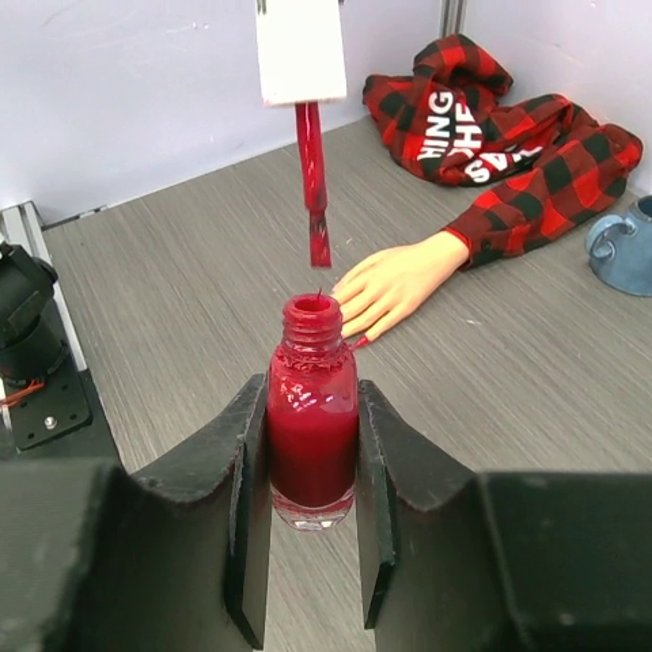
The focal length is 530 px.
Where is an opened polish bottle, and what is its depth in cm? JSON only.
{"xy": [313, 448], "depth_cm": 11.0}
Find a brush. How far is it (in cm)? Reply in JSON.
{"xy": [315, 204], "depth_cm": 10.9}
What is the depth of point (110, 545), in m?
0.039
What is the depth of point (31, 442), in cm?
49.0
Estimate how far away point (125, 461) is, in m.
0.481
